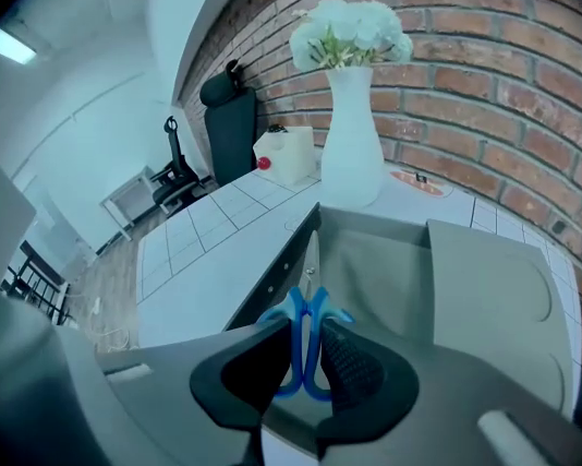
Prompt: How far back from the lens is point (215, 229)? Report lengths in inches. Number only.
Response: 12.1

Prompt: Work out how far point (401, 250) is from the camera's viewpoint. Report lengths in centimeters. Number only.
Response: 17.8

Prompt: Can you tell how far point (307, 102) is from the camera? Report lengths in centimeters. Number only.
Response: 44.1

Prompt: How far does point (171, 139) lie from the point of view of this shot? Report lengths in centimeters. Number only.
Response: 159.2

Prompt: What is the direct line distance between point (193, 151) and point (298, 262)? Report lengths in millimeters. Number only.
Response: 3219

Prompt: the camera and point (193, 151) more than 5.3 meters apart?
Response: no

